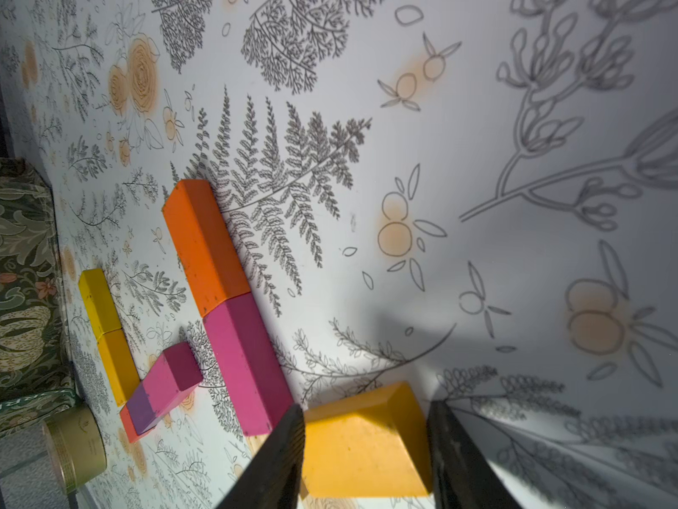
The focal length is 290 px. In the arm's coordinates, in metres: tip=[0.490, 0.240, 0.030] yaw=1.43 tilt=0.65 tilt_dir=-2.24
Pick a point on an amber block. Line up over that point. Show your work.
Amber block: pixel (363, 449)
Going straight down, the gripper lands at: (365, 419)
Offset right in the picture ≈ -0.001 m
Offset up in the picture ≈ -0.011 m
Picture right, in the arm's axes = (cos(yaw), sin(yaw)) = (cos(1.43), sin(1.43)) = (0.140, 0.990)
Picture up, in the arm's axes = (-sin(yaw), cos(yaw)) = (-0.990, 0.140)
Move = offset right × picture right + offset up × picture up = -0.001 × (0.140, 0.990) + (-0.011) × (-0.990, 0.140) = (0.011, -0.003) m
Target = tip + move = (0.490, 0.240) + (0.011, -0.003) = (0.501, 0.237) m
Distance to move = √(0.011² + (-0.003)²) = 0.011 m
Lined up before the move (within 0.02 m)? 0.011 < 0.02, so yes
